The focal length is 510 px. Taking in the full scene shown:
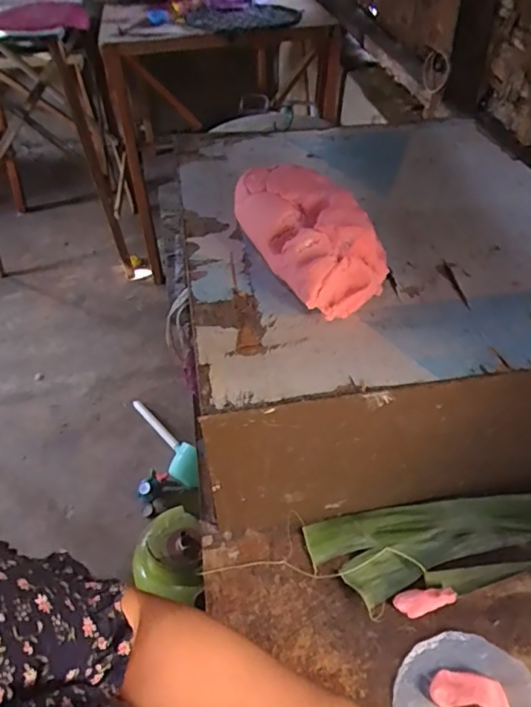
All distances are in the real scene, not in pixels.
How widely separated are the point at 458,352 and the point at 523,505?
0.268 m

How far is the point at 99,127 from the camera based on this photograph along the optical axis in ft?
7.571

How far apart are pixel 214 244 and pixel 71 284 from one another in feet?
5.557

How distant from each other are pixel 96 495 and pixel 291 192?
1.184 meters

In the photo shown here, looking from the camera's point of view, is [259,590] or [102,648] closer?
[102,648]

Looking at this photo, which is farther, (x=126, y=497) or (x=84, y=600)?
(x=126, y=497)

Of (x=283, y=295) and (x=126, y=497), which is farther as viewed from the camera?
(x=126, y=497)

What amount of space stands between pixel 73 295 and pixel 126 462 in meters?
0.891

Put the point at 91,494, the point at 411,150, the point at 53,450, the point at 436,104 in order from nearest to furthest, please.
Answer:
the point at 411,150 → the point at 436,104 → the point at 91,494 → the point at 53,450

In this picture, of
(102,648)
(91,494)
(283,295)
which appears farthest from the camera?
(91,494)

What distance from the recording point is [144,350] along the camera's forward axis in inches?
76.34

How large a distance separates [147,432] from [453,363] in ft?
4.303

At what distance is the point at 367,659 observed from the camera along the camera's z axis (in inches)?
20.92

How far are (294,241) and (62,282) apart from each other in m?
1.846

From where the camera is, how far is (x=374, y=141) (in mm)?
847

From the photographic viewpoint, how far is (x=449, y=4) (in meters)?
1.092

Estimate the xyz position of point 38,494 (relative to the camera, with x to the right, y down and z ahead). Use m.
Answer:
(-0.644, 0.400, 1.447)

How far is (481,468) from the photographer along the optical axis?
0.609 meters

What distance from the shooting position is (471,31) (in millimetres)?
1093

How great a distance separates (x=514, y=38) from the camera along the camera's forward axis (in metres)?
1.021

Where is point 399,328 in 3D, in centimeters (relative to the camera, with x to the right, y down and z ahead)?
(14.0, -2.6, 53.6)

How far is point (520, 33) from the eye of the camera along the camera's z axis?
3.286 feet

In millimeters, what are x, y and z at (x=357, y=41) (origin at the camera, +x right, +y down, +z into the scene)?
(302, -1019, 1671)
